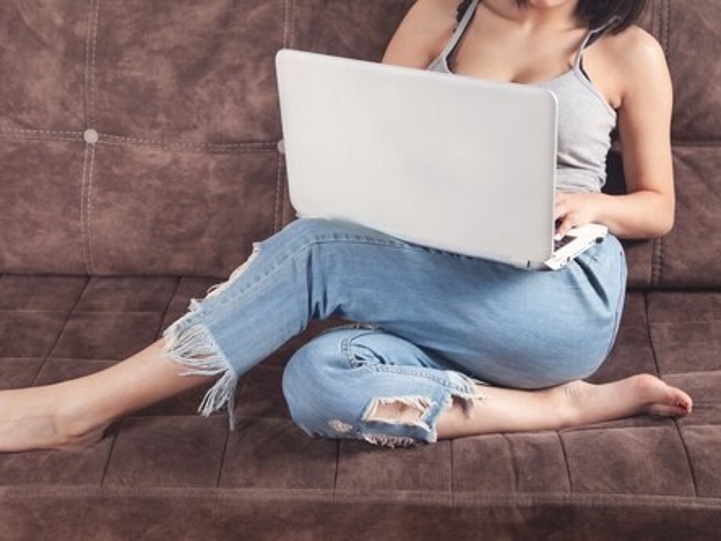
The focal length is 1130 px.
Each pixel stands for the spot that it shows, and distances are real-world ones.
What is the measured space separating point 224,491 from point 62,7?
844mm

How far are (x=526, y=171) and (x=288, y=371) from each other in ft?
1.37

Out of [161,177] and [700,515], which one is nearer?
[700,515]

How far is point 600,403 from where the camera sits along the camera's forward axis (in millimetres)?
1491

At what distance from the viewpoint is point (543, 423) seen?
1481 millimetres

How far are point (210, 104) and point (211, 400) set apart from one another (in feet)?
1.76

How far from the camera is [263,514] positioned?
138 centimetres

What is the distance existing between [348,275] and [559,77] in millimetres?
444

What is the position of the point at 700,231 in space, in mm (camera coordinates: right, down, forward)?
(525, -60, 1760)

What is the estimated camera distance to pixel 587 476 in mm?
1378

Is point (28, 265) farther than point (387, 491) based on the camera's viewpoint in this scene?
Yes

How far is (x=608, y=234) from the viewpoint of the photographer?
1626 millimetres

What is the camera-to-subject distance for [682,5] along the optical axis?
171cm

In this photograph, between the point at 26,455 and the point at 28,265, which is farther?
the point at 28,265

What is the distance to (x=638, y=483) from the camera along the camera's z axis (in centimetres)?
137

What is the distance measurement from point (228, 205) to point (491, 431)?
0.59m

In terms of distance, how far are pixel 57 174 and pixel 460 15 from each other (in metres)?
0.69

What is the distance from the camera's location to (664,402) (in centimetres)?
147

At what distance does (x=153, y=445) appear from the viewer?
56.8 inches

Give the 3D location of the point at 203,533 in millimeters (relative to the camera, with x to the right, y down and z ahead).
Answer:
(-195, 328, 1405)

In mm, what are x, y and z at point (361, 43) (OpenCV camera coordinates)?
(1, -352, 1752)
